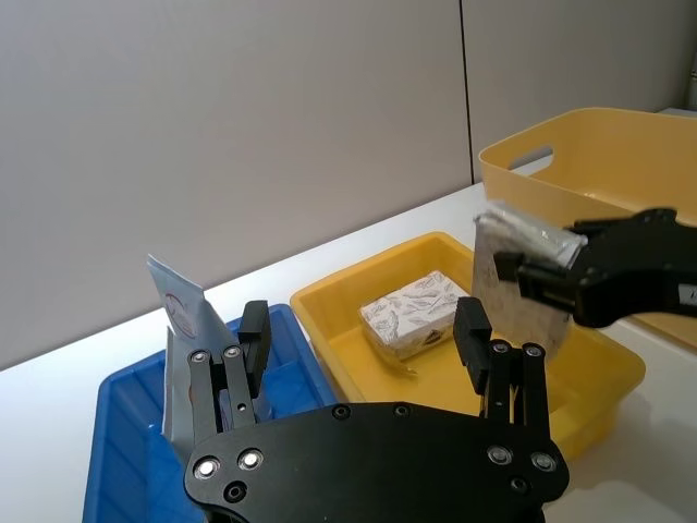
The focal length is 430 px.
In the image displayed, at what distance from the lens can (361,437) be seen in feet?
0.36

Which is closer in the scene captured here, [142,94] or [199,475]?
[199,475]

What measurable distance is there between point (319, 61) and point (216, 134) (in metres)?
0.14

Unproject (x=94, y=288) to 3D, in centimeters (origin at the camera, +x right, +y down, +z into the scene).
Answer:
(-29.3, 3.0, 49.2)

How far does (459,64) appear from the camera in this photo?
1.828 feet

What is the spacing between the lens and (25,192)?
411 mm

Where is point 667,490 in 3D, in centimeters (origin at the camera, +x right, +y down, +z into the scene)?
(19.7, 14.1, 26.2)

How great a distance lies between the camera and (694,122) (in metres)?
0.42

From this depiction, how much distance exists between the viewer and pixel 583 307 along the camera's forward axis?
19.4cm

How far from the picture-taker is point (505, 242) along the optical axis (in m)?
0.25

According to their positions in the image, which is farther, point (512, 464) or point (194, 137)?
point (194, 137)

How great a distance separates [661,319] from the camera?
343 millimetres

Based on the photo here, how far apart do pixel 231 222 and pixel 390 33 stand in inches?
11.54

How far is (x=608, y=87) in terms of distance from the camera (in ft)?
2.29

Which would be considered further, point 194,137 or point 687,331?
point 194,137

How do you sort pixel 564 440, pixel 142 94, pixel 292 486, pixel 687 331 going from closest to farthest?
pixel 292 486 < pixel 564 440 < pixel 687 331 < pixel 142 94

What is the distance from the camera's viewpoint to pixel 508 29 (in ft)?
1.84

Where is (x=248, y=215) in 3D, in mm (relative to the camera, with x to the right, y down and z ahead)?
(-123, -59, 536)

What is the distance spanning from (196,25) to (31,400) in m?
0.42

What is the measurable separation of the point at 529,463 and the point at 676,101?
38.35 inches

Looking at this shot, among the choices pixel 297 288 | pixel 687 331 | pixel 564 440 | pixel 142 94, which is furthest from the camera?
pixel 297 288

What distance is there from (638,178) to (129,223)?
581 mm

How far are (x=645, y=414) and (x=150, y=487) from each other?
0.38 metres
